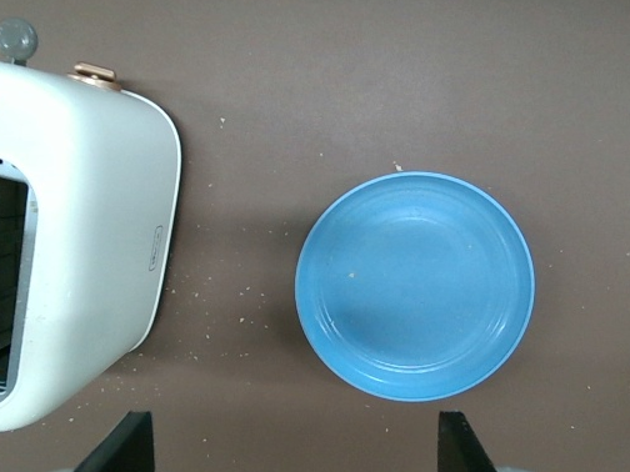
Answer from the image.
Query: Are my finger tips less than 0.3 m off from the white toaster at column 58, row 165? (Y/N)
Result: Y
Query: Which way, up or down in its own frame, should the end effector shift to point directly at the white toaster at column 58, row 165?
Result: up
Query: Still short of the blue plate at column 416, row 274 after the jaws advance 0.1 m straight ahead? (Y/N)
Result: Y
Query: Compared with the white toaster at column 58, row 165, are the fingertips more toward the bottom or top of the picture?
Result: bottom
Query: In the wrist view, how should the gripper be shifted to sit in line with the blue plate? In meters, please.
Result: 0.087 m right, then 0.009 m up
